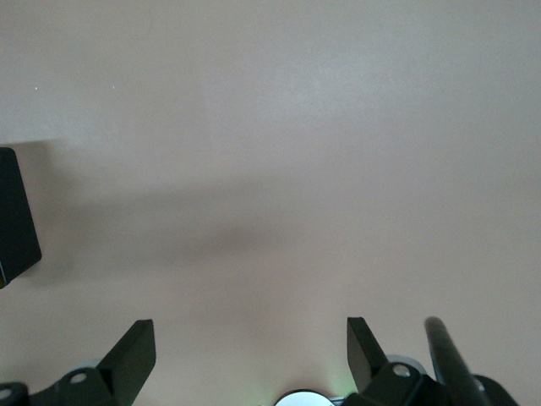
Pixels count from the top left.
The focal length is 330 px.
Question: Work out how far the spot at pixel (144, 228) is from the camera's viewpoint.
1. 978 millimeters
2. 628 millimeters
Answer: 2.

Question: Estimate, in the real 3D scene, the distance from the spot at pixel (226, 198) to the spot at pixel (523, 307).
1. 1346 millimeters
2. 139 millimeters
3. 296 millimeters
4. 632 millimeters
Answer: 4.

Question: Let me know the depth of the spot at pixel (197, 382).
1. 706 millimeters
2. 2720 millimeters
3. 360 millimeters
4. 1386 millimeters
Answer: 1.

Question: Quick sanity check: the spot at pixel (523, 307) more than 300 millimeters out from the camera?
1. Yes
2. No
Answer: 1.

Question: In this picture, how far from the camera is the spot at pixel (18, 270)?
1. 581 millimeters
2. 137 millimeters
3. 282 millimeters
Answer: 1.

